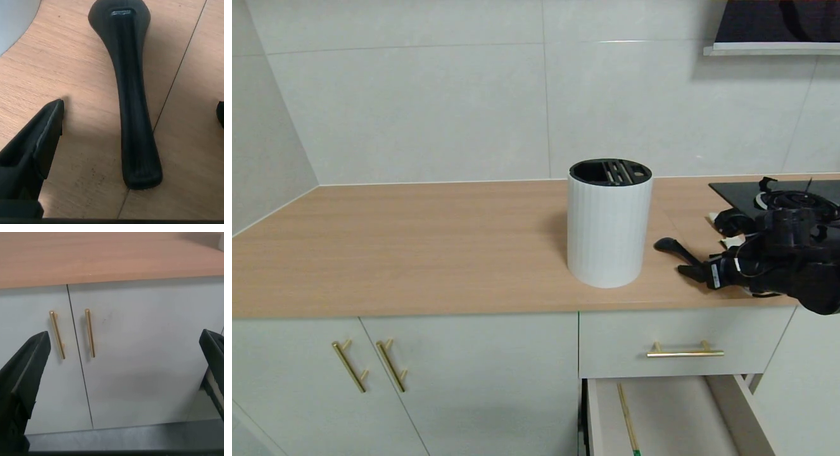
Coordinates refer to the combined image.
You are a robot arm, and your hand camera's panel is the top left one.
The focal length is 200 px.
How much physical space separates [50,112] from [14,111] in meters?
0.048

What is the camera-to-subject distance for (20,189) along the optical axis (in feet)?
0.239

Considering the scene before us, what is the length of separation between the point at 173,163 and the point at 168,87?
51 mm

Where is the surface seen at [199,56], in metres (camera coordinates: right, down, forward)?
(0.063, -0.040, 0.141)

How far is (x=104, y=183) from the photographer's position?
4.89 inches

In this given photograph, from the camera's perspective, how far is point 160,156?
0.126m

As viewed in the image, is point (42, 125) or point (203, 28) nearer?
point (42, 125)

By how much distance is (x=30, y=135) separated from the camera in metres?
0.094

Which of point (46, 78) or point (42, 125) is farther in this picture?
point (46, 78)

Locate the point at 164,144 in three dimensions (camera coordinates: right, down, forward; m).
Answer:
(0.034, 0.021, 0.128)

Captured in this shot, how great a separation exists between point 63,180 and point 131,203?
0.044 m

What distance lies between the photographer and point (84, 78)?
5.64 inches

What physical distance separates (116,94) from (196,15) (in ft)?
0.288

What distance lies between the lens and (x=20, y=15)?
15.5cm

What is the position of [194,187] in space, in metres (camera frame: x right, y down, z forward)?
(0.050, 0.046, 0.120)

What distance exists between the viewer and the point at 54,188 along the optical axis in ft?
0.415

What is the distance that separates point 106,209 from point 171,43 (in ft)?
0.398

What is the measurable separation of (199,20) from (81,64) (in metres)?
0.096

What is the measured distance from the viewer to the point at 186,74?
13.9 cm

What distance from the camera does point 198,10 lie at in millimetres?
152
